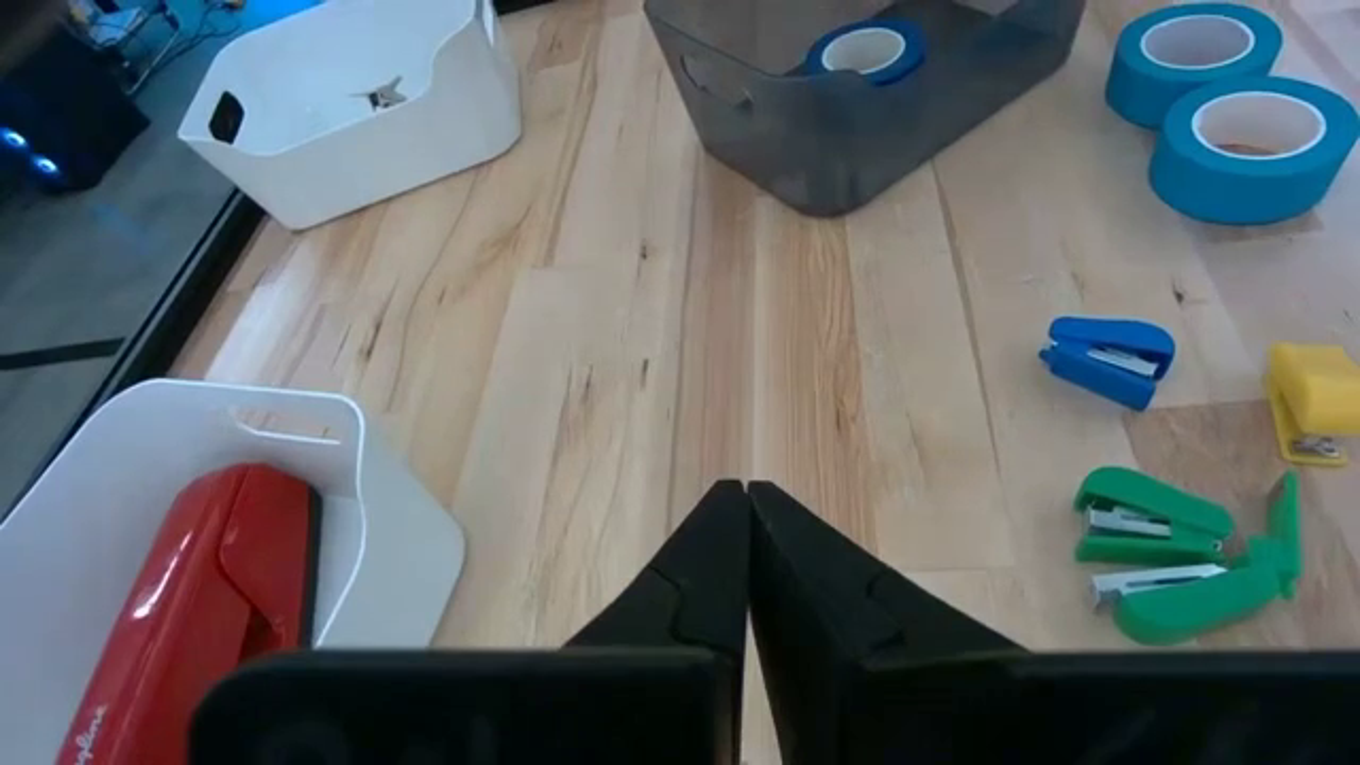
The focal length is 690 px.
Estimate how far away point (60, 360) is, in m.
2.083
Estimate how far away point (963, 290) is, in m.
0.289
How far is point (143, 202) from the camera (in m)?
2.586
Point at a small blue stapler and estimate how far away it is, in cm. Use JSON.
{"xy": [1108, 353], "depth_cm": 24.0}
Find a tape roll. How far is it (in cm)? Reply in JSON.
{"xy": [1259, 130], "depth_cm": 27.5}
